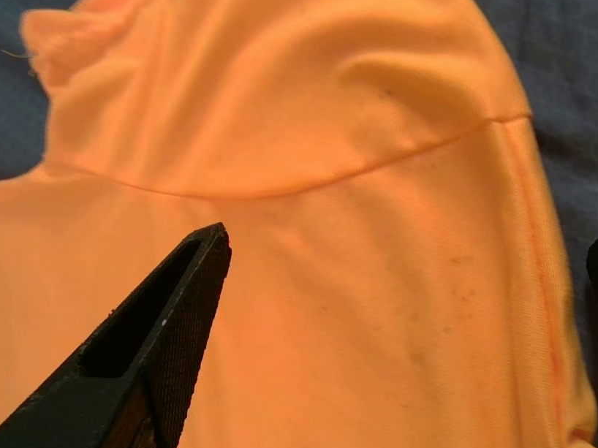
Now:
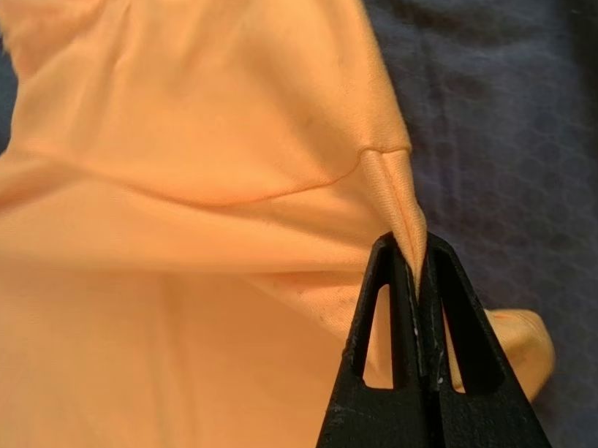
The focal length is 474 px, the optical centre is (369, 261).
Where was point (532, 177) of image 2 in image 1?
out of view
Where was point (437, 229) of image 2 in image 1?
hidden
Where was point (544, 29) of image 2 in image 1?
out of view
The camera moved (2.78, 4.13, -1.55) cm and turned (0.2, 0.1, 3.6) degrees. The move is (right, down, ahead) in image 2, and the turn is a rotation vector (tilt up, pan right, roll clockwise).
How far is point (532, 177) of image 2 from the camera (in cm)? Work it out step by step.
In image 1: out of view, so can't triangulate
Estimated depth ≈ 14.2 cm
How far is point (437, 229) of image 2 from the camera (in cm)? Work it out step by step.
In image 1: hidden, so can't triangulate
Estimated depth ≈ 15.3 cm
